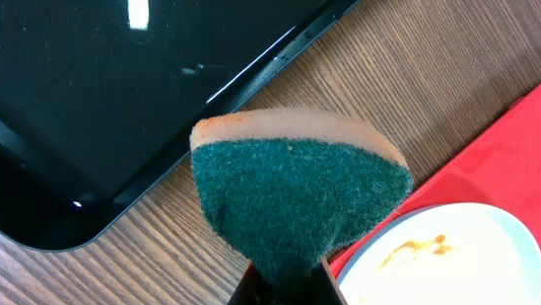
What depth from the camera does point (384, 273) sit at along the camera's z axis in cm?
22.8

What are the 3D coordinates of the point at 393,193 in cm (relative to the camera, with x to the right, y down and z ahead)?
(2.9, 1.0, 7.4)

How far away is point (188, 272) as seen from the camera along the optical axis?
206 mm

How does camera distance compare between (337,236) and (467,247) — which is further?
(467,247)

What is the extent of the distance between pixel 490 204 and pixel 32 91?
30.7 cm

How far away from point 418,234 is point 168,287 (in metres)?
0.176

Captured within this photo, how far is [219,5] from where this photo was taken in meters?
0.174

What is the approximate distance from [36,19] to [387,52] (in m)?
0.193

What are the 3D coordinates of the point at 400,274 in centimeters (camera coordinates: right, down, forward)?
(9.7, 9.1, 23.1)

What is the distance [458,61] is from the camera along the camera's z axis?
0.210 m

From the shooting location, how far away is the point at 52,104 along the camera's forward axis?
171 millimetres

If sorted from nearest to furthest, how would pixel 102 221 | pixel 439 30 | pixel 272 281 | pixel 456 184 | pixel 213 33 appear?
pixel 272 281 < pixel 102 221 < pixel 213 33 < pixel 439 30 < pixel 456 184

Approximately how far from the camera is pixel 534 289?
25.0 cm

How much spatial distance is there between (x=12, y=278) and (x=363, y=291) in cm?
22.0

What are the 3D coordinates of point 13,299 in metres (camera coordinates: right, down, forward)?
(-0.148, 0.085, 0.191)

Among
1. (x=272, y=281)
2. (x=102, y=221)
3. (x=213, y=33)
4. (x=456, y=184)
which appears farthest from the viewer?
(x=456, y=184)

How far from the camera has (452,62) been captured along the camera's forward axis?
209mm

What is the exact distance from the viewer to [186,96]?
0.181 metres

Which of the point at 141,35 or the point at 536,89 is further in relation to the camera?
the point at 536,89

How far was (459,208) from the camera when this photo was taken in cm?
22.6

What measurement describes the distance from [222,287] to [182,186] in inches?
2.93

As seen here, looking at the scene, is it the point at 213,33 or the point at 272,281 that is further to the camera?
the point at 213,33

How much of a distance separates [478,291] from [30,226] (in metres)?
0.305
